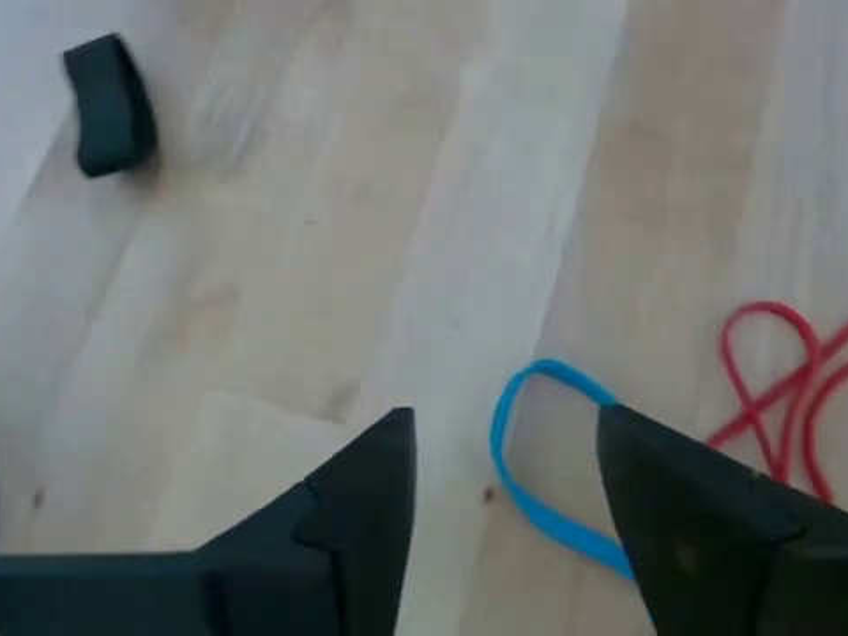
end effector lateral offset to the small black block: Left by 11.6 centimetres.
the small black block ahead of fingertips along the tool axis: 9.2 centimetres.
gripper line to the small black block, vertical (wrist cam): Up by 4.8 centimetres.
